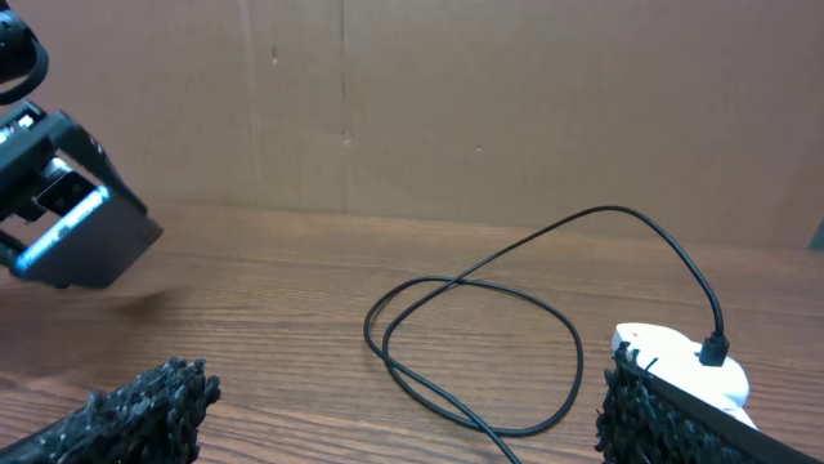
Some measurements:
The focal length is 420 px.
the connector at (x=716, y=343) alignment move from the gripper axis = 20.4 centimeters to the right; 11.2 centimeters down.
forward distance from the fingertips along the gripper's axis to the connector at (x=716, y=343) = 14.9 centimeters.
